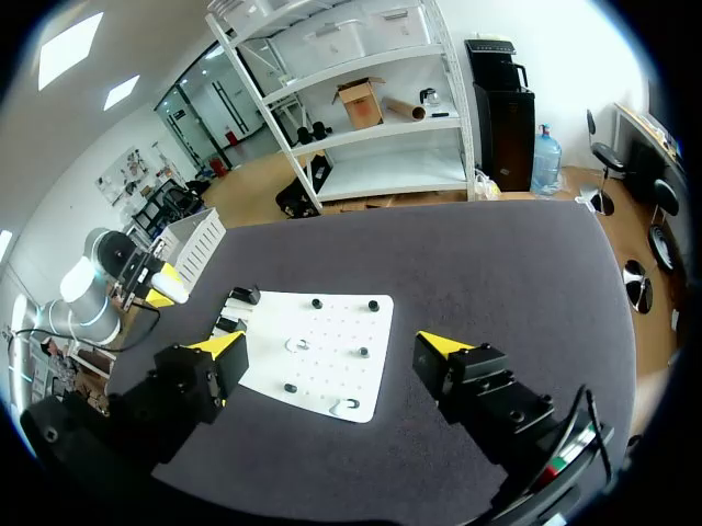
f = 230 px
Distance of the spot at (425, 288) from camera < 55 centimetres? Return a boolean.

true

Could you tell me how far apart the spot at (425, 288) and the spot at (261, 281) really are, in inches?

11.1

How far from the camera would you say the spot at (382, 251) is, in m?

0.350

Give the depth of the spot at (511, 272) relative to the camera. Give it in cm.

24.1

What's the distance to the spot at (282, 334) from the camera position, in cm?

30.6

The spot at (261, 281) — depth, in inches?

16.1

